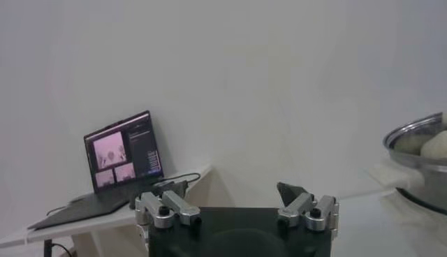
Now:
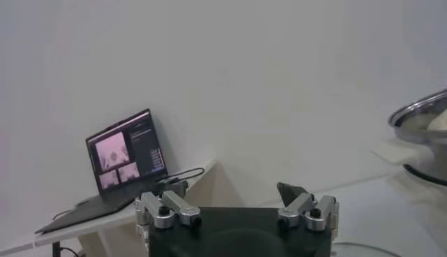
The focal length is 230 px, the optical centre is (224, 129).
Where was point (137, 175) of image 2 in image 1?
[133, 176]
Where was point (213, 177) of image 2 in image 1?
[208, 182]
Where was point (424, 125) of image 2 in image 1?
[418, 145]
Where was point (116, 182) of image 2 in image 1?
[111, 181]
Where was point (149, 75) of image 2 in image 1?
[151, 77]
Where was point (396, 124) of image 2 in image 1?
[390, 145]
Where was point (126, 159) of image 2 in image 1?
[123, 159]
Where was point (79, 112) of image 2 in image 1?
[79, 109]
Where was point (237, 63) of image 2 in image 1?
[238, 72]
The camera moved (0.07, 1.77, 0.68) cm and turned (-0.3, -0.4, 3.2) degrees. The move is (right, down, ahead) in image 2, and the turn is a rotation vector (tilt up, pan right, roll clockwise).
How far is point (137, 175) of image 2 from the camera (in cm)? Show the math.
Same point in image 1: (133, 176)
Lens distortion: small
With the camera's turn undone = (133, 176) rotated by (0.3, 0.4, -3.2) degrees = (138, 180)
Shift in y = 180 - 175 = 5 px, too small to triangulate
Depth ≈ 90.2 cm
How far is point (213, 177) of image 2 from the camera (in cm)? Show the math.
Same point in image 1: (208, 182)
Lens distortion: small
With the camera's turn undone = (208, 182) rotated by (0.3, 0.4, -3.2) degrees = (213, 181)
Shift in y = 181 - 177 = 4 px, too small to triangulate
Depth ≈ 83.0 cm
